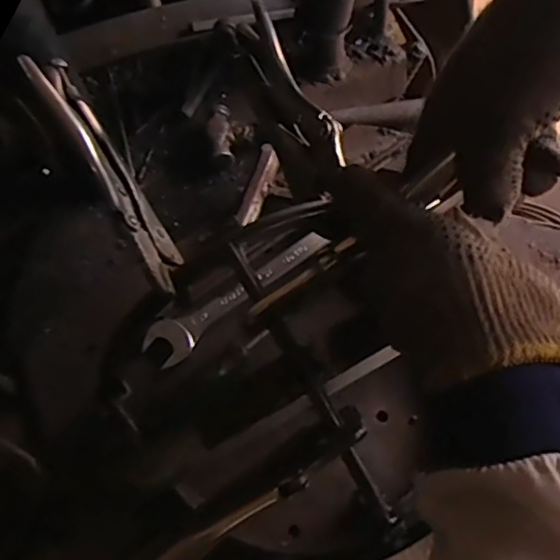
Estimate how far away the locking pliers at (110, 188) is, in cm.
35.7
